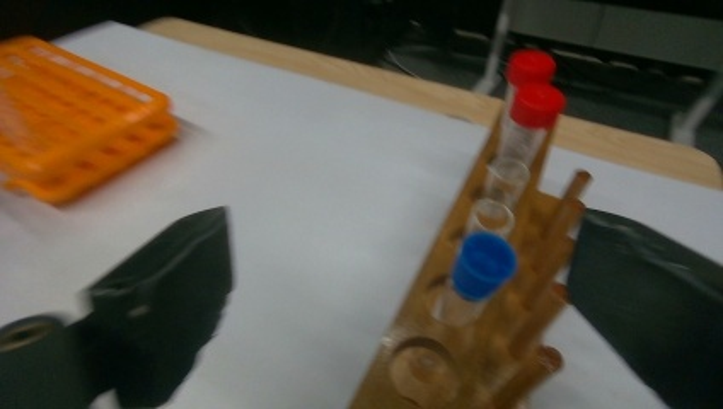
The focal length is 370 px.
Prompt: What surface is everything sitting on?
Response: A white-topped table with a wooden edge

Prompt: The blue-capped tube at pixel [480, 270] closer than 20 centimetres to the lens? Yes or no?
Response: Yes.

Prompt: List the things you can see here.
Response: A wooden rack with pegs, clear tubes with some red and blue caps, an orange plastic rack, a table and dark gripper fingers.

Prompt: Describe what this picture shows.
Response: A blurry wrist-camera view of dark gripper fingers over a white tabletop, with a wooden rack of clear tubes on the right and an orange rack at the upper left.

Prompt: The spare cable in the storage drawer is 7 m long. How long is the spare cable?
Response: 7 m

